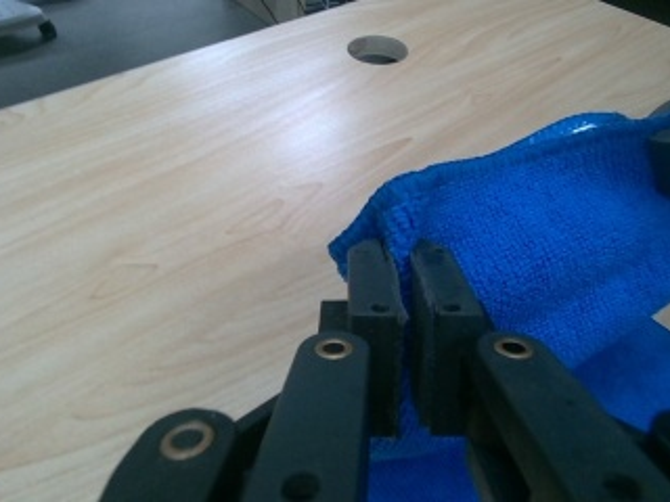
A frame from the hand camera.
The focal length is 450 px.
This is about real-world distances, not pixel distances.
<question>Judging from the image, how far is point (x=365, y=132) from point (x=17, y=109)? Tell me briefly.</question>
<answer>About 23.3 cm, straight-line.</answer>
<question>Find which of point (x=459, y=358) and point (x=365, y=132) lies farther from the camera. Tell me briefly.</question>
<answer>Point (x=365, y=132) is further away.</answer>
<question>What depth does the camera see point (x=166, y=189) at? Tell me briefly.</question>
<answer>That's 25.8 cm.</answer>
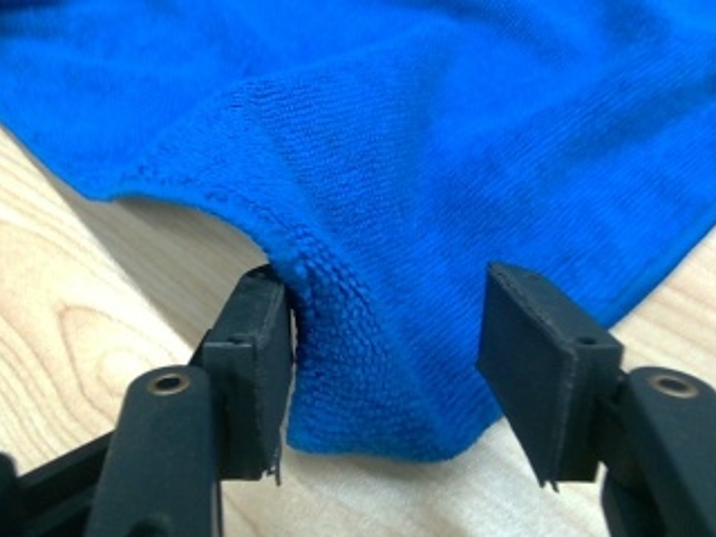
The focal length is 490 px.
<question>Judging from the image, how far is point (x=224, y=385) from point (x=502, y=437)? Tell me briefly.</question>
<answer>About 7.4 cm, straight-line.</answer>
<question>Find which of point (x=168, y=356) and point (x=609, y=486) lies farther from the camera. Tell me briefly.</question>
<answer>Point (x=168, y=356) is further away.</answer>
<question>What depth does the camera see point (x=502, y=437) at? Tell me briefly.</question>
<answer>That's 11.5 cm.</answer>
